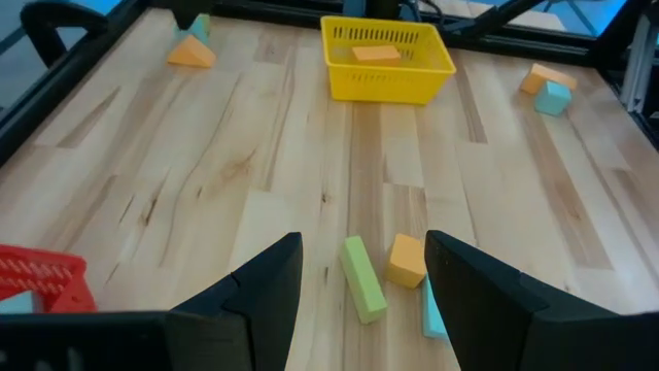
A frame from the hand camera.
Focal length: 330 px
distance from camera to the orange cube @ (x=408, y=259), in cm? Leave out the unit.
26.1

